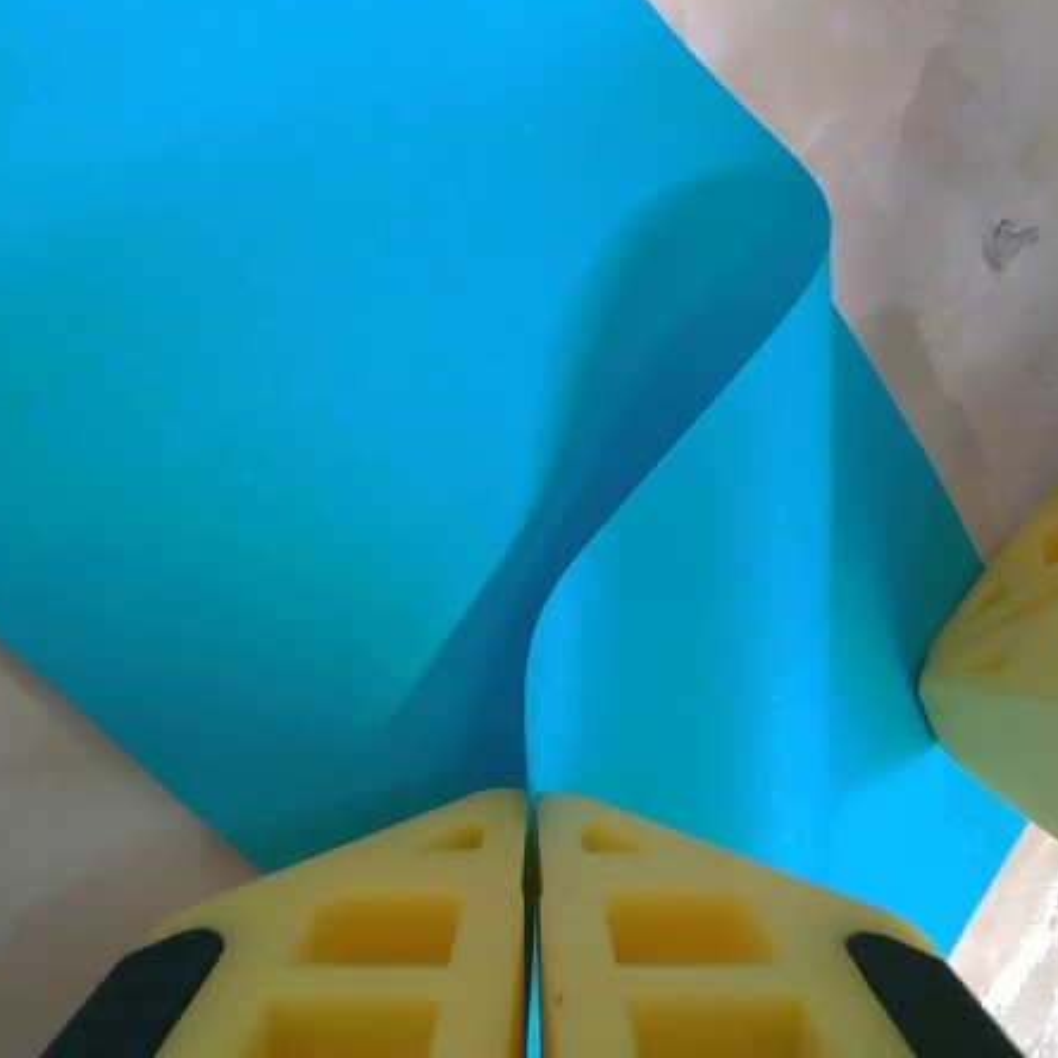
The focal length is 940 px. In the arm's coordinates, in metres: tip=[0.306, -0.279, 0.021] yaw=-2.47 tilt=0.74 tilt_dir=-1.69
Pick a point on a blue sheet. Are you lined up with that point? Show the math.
Blue sheet: pixel (265, 282)
Going straight down, the gripper lands at: (507, 822)
Error right in the picture ~ -0.027 m
Error up in the picture ~ 0.053 m
Picture right, in the arm's axes = (cos(yaw), sin(yaw)) = (cos(-2.47), sin(-2.47)) = (-0.783, -0.622)
Picture up, in the arm's axes = (-sin(yaw), cos(yaw)) = (0.622, -0.783)
Move = error right * picture right + error up * picture up = -0.027 * (-0.783, -0.622) + 0.053 * (0.622, -0.783) = (0.054, -0.025) m
Target = tip + move = (0.306, -0.279) + (0.054, -0.025) = (0.360, -0.304) m
Length of the move = sqrt(0.054**2 + (-0.025)**2) = 0.060 m
Lined up (within 0.02 m)? 0.060 >= 0.02, so no
